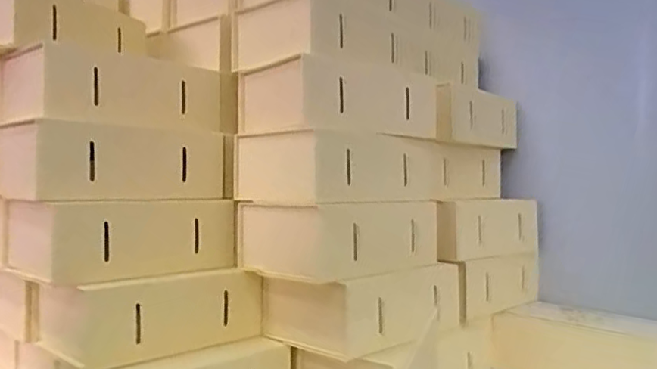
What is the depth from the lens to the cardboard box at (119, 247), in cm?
49.7
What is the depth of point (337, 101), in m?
0.526
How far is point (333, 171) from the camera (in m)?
0.523
